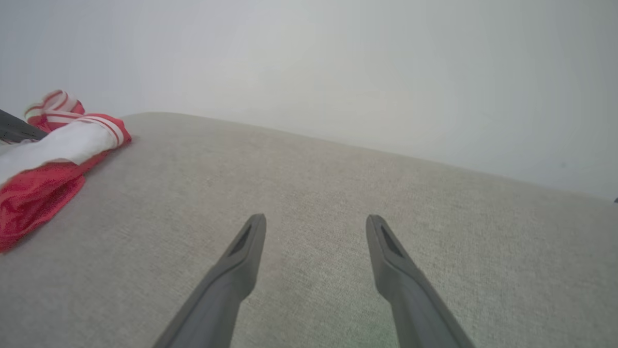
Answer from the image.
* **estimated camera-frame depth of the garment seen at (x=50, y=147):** 29cm
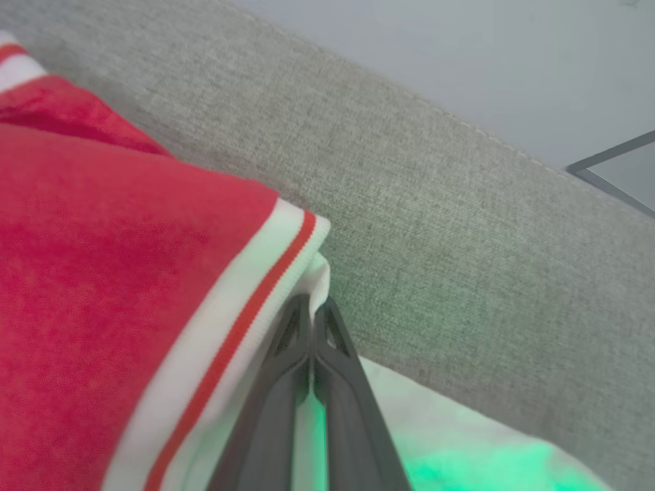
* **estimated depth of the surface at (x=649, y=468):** 13cm
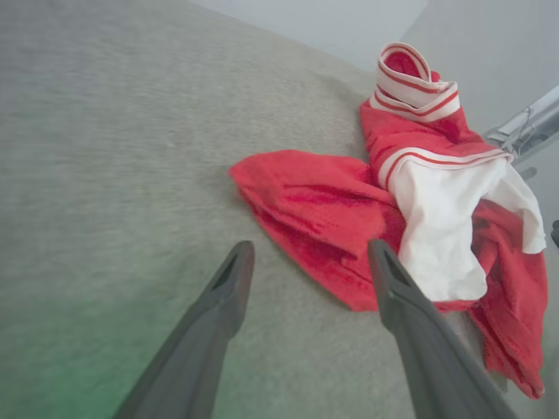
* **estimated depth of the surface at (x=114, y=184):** 13cm
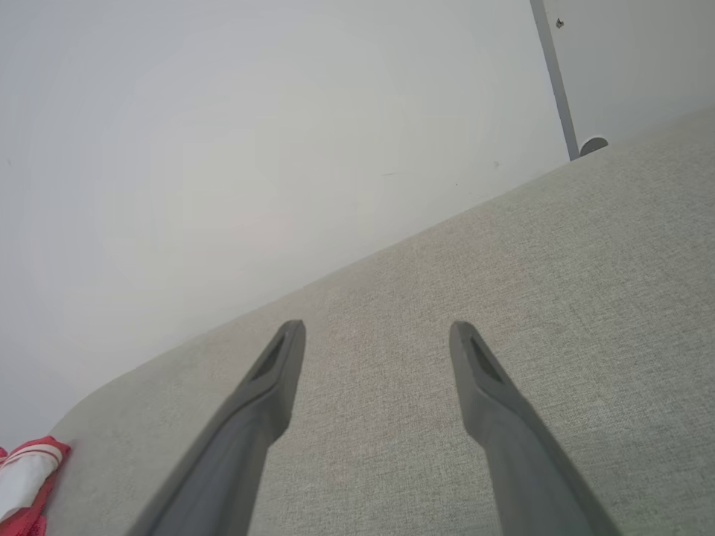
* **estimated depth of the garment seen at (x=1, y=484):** 39cm
